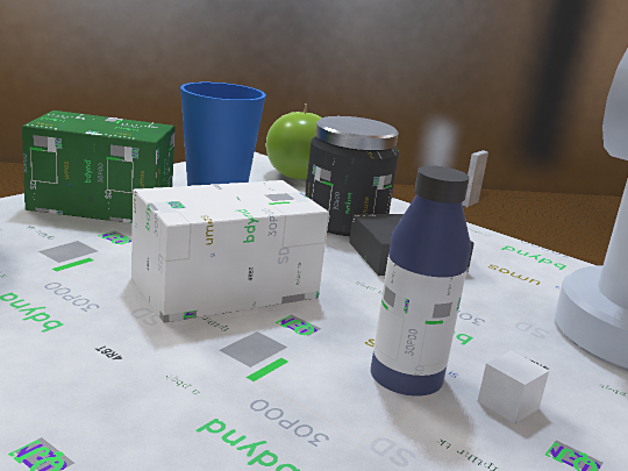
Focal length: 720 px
Prompt: For this image, is the camera closer to the box located at (93,164) or not, when compared with pixel (436,350)? Reply YES or NO.
Response: NO

Prompt: For this image, is the camera closer to the jar located at (351,169) or not, when compared with pixel (214,378)? Reply YES or NO.
Response: NO

Prompt: For this image, is the camera closer to the cup located at (220,131) or not, when compared with pixel (137,198)? Reply YES or NO.
Response: NO

Prompt: For this image, is the camera closer to pixel (179,175) or not, when compared with pixel (444,369)? Reply YES or NO.
Response: NO

Prompt: For this image, is the camera closer to pixel (122,187) or not, when compared with pixel (7,300)? Reply YES or NO.
Response: NO

Prompt: Between the box located at (93,164) and the jar located at (351,169), what's the distance? Round it.
Response: 23 centimetres

Prompt: Distance, the cup located at (220,131) to pixel (436,350)? Round it.
Response: 33 centimetres

Prompt: Between pixel (122,187) and pixel (444,369), how far is it? Round it.
Response: 34 centimetres

